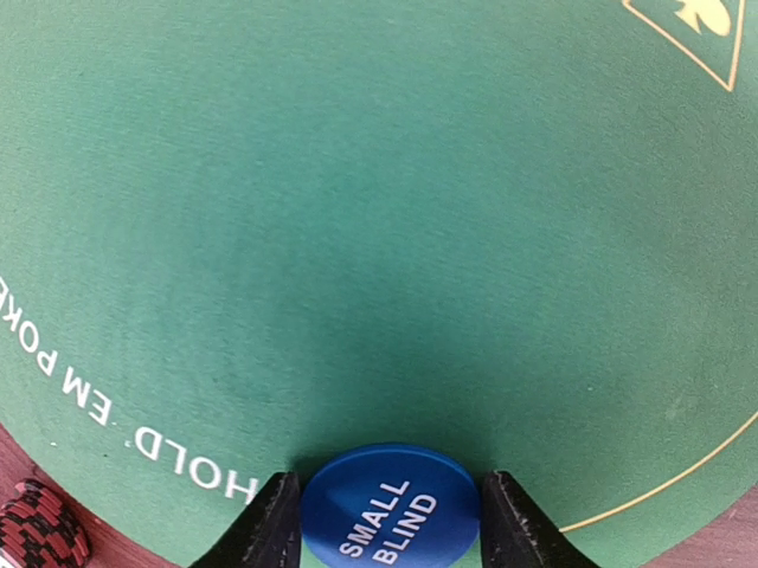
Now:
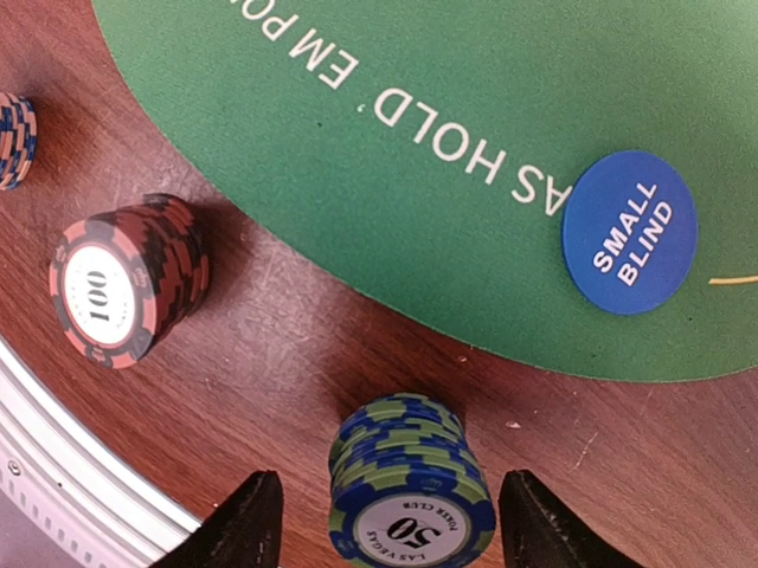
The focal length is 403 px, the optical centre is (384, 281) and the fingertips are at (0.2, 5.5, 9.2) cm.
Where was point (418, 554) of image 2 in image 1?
out of view
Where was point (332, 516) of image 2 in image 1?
out of view
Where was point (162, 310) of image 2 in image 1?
out of view
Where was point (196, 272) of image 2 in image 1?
[74, 550]
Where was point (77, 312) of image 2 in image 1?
out of view
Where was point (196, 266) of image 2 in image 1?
[72, 545]
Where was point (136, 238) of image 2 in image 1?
[17, 554]
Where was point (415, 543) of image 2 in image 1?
out of view
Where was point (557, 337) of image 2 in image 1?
out of view
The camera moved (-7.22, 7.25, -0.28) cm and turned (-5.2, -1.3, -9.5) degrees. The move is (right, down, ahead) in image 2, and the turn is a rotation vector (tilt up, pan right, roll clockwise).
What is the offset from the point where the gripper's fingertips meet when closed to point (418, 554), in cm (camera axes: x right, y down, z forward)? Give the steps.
Same point in image 1: out of view, so can't triangulate
Depth ≈ 8.1 cm
Right of the camera ≈ 0.8 cm
Down from the camera ≈ 6.6 cm
From the fingertips = (right, down, depth) - fingertips = (0.8, 6.6, 8.1) - (0.2, 5.5, 9.2) = (0.6, 1.1, -1.1) cm
If I closed now, would that point be between the fingertips? yes
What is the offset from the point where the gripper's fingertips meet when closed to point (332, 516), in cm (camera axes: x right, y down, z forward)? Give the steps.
Same point in image 1: out of view, so can't triangulate
Depth ≈ 8.0 cm
Right of the camera ≈ -1.2 cm
Down from the camera ≈ 5.3 cm
From the fingertips = (right, down, depth) - fingertips = (-1.2, 5.3, 8.0) - (0.2, 5.5, 9.2) = (-1.4, -0.2, -1.2) cm
If I closed now, would that point be between the fingertips? yes
